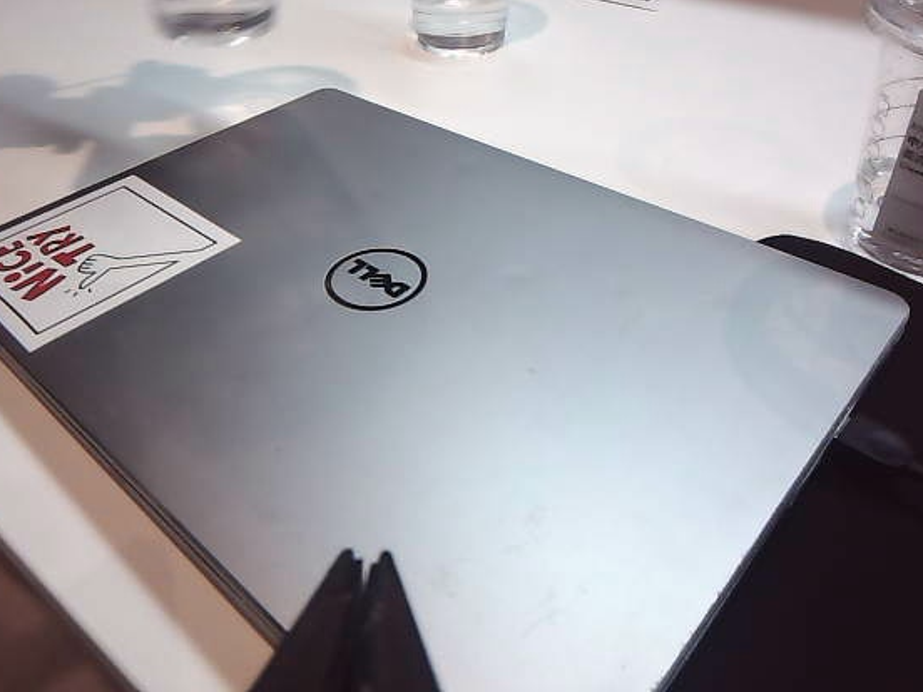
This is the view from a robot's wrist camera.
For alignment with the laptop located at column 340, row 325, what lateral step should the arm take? About 3.1 centimeters to the left.
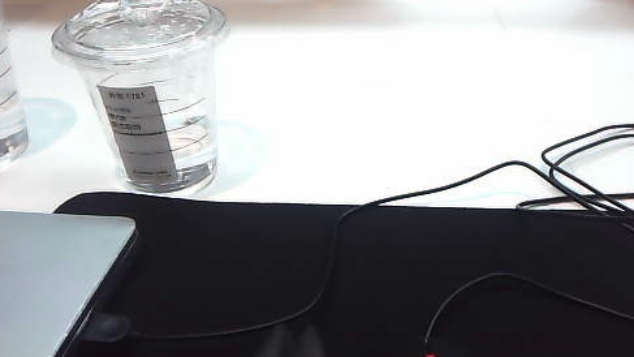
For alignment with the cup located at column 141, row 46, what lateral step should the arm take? About 10.9 centimeters to the left.
